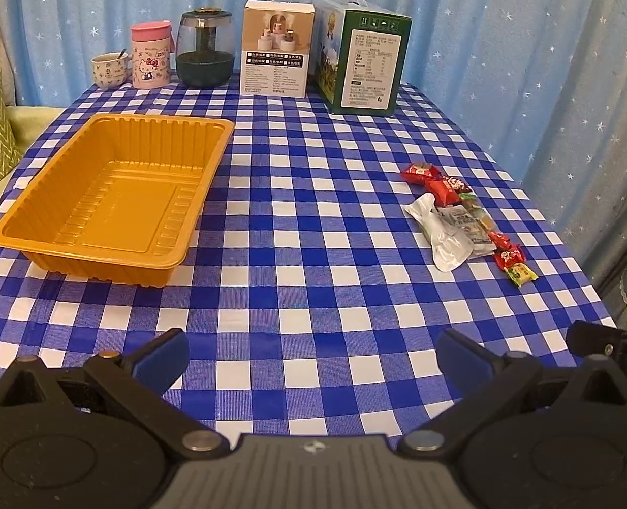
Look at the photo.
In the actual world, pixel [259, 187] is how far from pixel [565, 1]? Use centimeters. 99.8 centimeters
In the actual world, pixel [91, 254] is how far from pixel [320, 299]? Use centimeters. 21.6 centimeters
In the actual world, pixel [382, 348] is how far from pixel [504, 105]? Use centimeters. 93.2 centimeters
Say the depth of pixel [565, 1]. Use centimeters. 69.0 centimeters
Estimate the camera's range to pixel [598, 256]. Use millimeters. 1158 millimeters
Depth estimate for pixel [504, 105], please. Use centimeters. 93.6 centimeters
